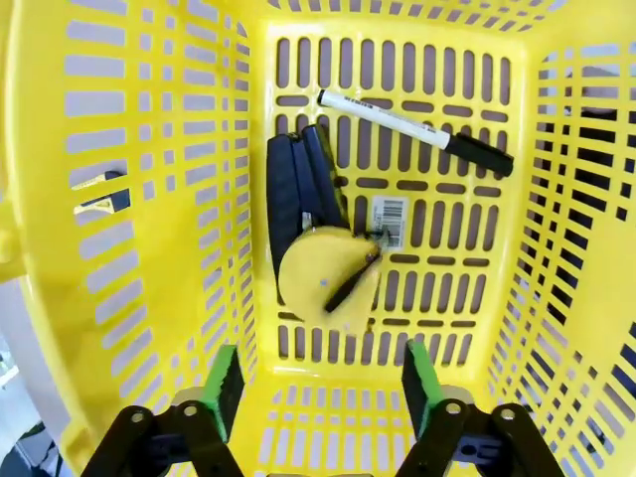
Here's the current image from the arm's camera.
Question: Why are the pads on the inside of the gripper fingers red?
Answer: They aren't red; the pads are green.

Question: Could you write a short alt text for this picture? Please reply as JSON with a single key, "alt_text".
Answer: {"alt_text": "Looking down into a yellow plastic basket holding a few small items, with gripper fingers at the bottom edge"}

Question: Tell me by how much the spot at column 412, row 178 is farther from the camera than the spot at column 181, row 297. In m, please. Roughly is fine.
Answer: approx. 0.07 metres

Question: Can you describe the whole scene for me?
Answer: The camera looks down into a yellow plastic basket with slotted sides and floor. Inside are a white marker with a black cap, a dark stapler-like object and a rounded yellow item with a dark strip on it. Two black gripper fingers with green inner pads reach in from the bottom of the view.

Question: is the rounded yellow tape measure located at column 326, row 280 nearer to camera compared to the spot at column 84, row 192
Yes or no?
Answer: no

